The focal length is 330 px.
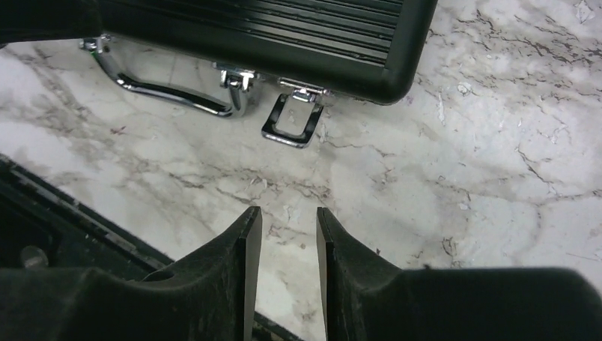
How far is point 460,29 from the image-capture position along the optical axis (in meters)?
0.189

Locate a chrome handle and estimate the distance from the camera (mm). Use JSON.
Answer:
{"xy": [170, 92], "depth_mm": 231}

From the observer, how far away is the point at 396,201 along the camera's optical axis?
216 millimetres

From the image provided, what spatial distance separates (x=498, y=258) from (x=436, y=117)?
10.0 centimetres

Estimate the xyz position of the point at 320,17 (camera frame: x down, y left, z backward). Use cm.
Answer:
(-6.8, -0.9, -14.5)

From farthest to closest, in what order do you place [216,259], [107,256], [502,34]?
[107,256], [502,34], [216,259]

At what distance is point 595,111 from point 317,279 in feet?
0.658

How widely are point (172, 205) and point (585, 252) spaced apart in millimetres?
283

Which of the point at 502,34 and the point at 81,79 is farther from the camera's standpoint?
the point at 81,79

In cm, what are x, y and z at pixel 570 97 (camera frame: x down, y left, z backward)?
(-4.2, -15.4, -18.3)

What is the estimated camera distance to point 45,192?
0.940 feet

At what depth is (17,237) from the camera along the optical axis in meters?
0.297

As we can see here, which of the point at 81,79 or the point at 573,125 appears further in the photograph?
the point at 81,79

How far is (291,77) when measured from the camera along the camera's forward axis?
15.9cm

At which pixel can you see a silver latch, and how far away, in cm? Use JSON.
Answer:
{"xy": [291, 121], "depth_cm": 22.2}

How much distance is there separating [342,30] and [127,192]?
216 mm

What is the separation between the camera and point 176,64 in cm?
23.3

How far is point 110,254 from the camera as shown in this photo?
281 millimetres

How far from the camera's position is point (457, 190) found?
0.676 feet
